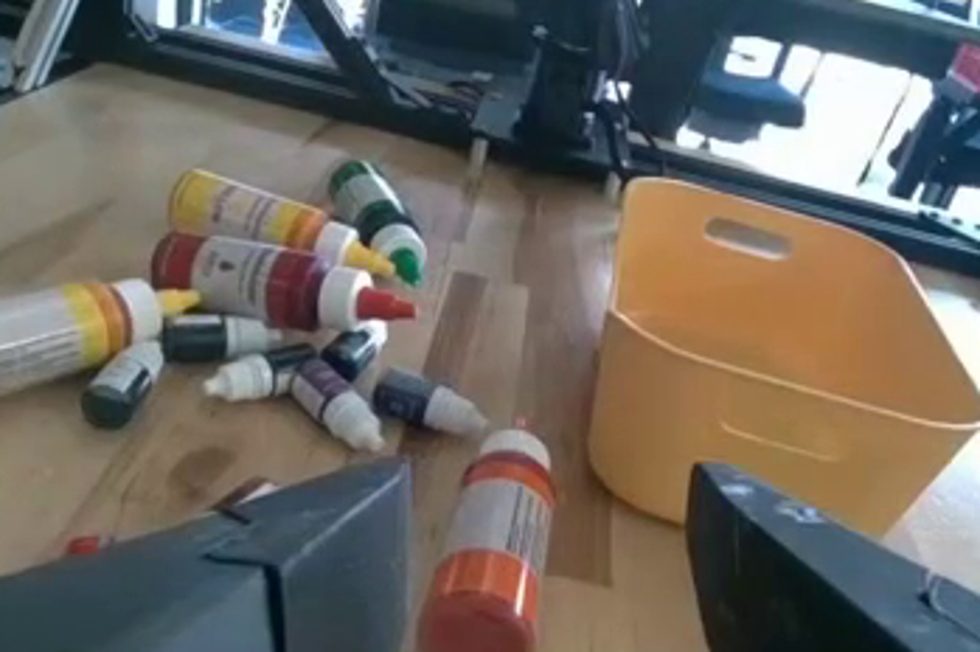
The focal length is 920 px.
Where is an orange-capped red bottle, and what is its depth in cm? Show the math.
Position in the image: (478, 611)
Opposite edges: (446, 551), (543, 564)
Apparent span = sqrt((543 - 446)^2 + (564 - 551)^2) = 98 px
Real span: about 3.0 cm
Distance from the camera = focal length * real span / apparent span = 920 * 3.0 / 98 = 28.2 cm
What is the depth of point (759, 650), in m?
0.09
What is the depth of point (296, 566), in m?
0.07
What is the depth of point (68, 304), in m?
0.34
